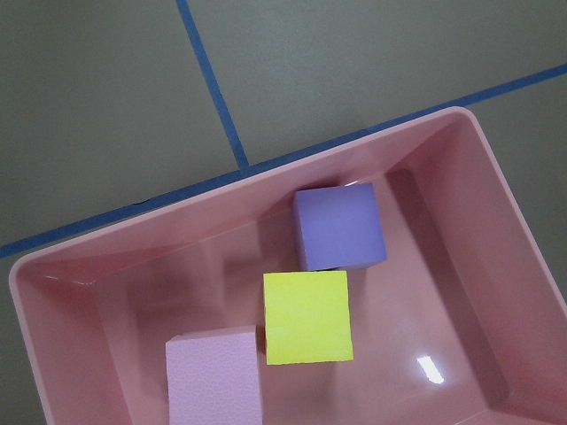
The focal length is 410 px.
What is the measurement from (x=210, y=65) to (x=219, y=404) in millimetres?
298

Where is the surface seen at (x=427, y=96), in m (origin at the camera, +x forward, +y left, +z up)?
(0.408, -0.143, 0.117)

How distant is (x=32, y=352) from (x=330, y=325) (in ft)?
0.617

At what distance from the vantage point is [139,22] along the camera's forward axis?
1.312 ft

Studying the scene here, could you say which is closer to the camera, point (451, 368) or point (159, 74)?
point (451, 368)

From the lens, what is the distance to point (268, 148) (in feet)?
1.265

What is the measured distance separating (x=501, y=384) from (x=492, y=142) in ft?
0.736

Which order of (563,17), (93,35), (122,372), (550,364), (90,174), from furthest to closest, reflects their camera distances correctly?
(563,17) → (93,35) → (90,174) → (122,372) → (550,364)

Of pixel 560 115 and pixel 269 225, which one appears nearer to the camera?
pixel 269 225

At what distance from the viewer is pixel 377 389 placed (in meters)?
0.346

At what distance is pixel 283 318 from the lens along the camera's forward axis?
0.289 metres

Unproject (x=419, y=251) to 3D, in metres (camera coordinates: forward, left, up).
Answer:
(0.372, -0.123, -0.033)

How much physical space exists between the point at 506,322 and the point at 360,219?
148 millimetres

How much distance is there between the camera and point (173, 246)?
0.341 m

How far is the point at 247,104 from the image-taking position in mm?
392

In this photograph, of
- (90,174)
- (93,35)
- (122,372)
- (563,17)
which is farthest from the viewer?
(563,17)

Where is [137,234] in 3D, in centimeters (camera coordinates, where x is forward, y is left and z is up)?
(27.9, 9.9, -1.4)

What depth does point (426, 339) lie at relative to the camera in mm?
357

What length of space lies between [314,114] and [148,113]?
0.511 feet

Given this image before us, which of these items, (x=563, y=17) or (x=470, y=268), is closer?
(x=470, y=268)

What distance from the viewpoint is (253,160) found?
38.2 centimetres

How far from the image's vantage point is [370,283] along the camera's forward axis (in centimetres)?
36.3

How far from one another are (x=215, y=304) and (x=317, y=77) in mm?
235
